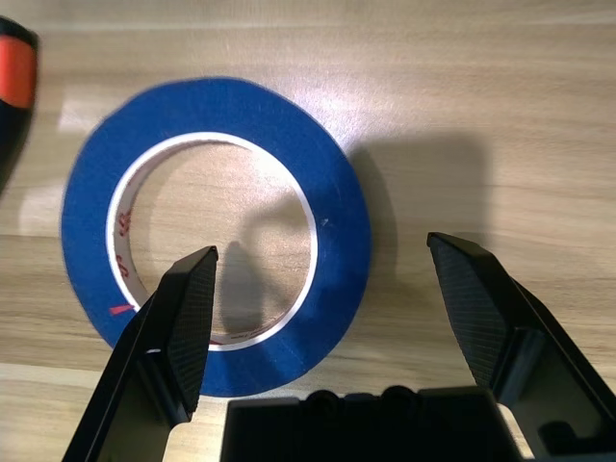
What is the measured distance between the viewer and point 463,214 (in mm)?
161

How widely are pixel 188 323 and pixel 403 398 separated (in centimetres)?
5.3

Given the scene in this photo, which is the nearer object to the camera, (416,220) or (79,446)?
(79,446)

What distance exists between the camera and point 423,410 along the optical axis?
66mm

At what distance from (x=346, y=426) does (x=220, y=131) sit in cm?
12.6

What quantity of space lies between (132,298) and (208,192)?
0.189ft

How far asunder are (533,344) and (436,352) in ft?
0.29

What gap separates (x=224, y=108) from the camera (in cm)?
15.6

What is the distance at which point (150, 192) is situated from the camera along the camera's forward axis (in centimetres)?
17.1

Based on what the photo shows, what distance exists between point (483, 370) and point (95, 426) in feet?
0.28

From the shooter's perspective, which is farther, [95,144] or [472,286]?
[95,144]

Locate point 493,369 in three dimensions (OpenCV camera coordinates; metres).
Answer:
(0.045, 0.033, 0.089)

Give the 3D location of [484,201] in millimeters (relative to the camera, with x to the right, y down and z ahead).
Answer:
(77, -12, 160)

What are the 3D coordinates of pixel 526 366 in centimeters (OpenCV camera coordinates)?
(5.1, 3.1, 8.5)

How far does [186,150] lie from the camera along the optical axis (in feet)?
0.55

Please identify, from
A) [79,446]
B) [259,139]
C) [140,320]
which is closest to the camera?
[79,446]

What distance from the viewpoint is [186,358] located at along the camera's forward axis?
89 mm

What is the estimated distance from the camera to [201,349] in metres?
0.10

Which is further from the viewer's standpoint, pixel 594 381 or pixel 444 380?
pixel 444 380

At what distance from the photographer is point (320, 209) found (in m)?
0.15

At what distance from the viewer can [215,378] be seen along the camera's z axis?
6.39 inches

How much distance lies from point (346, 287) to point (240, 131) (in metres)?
0.08

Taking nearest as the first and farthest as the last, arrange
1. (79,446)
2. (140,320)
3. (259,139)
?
(79,446) < (140,320) < (259,139)
